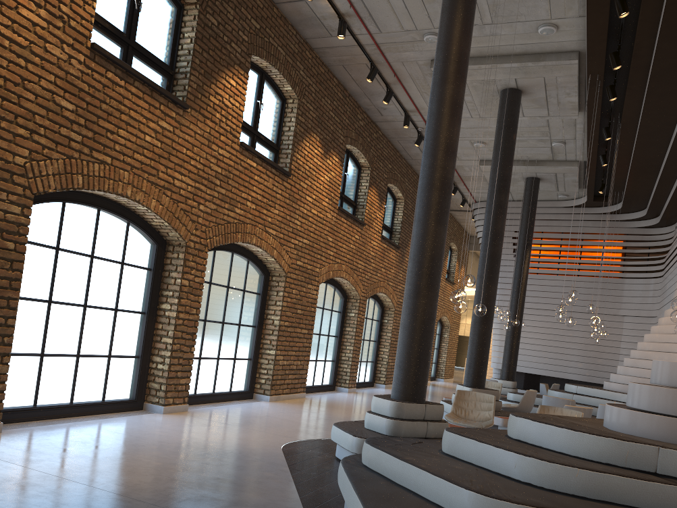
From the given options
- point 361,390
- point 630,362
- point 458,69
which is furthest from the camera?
point 361,390

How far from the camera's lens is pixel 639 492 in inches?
129

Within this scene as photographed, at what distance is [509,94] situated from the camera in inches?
428

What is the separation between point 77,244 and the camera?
21.6ft

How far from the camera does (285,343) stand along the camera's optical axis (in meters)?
10.5

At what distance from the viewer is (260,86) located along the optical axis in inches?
383

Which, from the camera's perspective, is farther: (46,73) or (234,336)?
(234,336)

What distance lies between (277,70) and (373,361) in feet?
29.2

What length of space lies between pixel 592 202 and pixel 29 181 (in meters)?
15.4

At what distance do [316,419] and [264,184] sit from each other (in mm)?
3734

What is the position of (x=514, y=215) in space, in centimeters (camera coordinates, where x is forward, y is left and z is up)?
(1882, -548, 118)

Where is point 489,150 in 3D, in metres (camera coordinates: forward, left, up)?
(14.67, -3.61, 2.44)

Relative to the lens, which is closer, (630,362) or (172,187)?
(172,187)

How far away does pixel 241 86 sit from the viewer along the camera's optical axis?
8.78m

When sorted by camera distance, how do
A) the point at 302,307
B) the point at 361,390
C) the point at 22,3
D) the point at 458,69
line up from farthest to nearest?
the point at 361,390, the point at 302,307, the point at 458,69, the point at 22,3

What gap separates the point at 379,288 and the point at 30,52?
1055cm

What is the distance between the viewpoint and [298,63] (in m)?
10.3

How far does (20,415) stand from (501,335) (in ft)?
50.5

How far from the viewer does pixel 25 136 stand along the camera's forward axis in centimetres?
551

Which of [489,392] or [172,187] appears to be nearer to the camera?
[172,187]

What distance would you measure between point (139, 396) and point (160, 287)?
144 centimetres

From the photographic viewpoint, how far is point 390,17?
9.41m

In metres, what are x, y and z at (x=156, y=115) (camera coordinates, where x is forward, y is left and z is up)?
(7.14, 2.12, 1.60)
